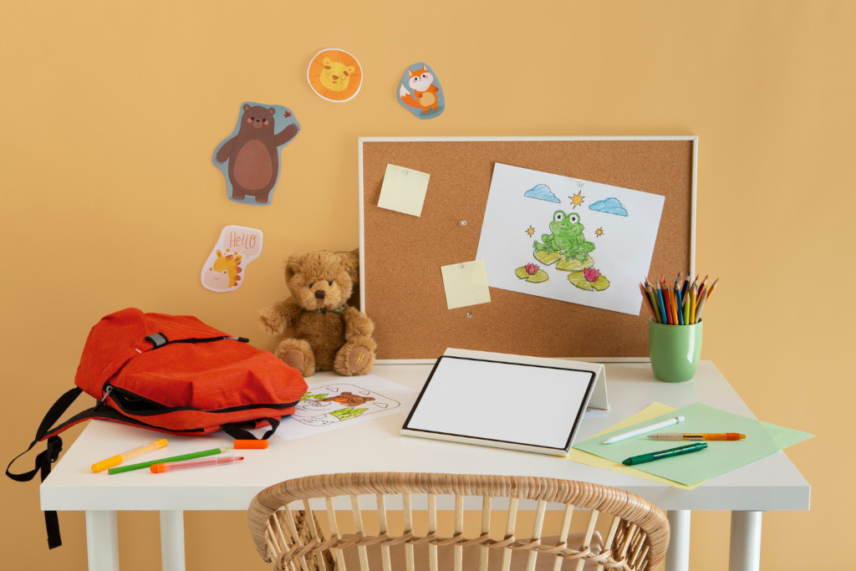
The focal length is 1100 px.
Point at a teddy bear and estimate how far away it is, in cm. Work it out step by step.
Location: (322, 316)
Edges: (309, 252), (335, 371)
Apparent size = sqrt((335 - 309)**2 + (371 - 252)**2) = 122 px
Real size ~ 20.7 cm
Distance = focal length * real size / apparent size = 1100 * 20.7 / 122 = 186.6 cm
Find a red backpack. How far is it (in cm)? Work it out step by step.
Location: (170, 383)
Edges: (55, 403), (296, 369)
Apparent size = sqrt((296 - 55)**2 + (403 - 369)**2) = 243 px
Real size ~ 35.9 cm
Distance = focal length * real size / apparent size = 1100 * 35.9 / 243 = 162.5 cm
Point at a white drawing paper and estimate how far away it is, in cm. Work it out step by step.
Location: (568, 238)
Edges: (485, 219), (650, 257)
Apparent size = sqrt((650 - 485)**2 + (257 - 219)**2) = 169 px
Real size ~ 29.4 cm
Distance = focal length * real size / apparent size = 1100 * 29.4 / 169 = 191.4 cm
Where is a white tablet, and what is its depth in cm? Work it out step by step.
Location: (501, 405)
Edges: (414, 405), (584, 405)
Apparent size = 584 - 414 = 170 px
Real size ~ 25.3 cm
Distance = focal length * real size / apparent size = 1100 * 25.3 / 170 = 163.7 cm
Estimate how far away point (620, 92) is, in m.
1.874
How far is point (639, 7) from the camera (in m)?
1.847
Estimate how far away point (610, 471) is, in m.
1.481
